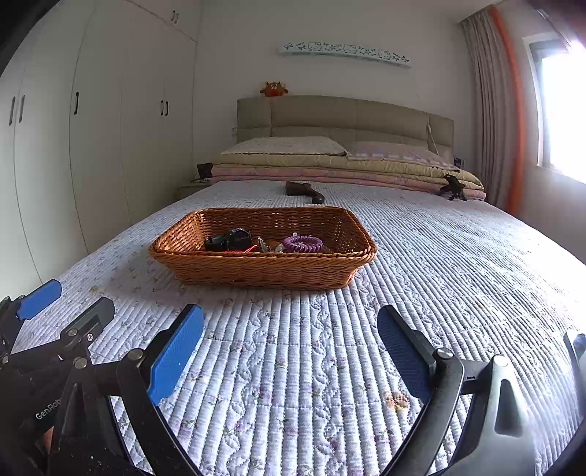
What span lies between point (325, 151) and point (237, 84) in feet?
3.915

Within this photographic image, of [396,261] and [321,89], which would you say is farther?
[321,89]

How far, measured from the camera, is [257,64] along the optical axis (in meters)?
1.497

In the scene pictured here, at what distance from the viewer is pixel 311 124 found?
1553mm

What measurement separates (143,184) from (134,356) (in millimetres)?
1618

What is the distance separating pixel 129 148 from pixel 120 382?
1.559 m

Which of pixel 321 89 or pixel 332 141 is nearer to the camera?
pixel 332 141

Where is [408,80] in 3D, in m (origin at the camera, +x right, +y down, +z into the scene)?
(1.039, -1.459, 1.405)

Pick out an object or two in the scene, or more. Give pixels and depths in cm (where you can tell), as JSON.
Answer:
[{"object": "rectangular woven wicker basket", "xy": [256, 273], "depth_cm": 26.3}, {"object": "purple coiled bracelet", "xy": [301, 243]}, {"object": "black wristwatch", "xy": [230, 240], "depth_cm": 29.9}]

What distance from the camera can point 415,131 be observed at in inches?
58.40

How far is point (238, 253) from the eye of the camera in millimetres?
239

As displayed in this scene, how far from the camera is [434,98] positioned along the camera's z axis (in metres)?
1.428

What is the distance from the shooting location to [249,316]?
23.6 centimetres

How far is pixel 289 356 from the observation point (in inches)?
7.37

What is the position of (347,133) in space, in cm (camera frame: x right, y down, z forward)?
(42.4, -84.5, 153.8)

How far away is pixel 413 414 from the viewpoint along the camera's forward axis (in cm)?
11.9

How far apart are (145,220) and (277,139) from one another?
94.7cm

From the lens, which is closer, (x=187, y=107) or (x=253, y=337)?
(x=253, y=337)
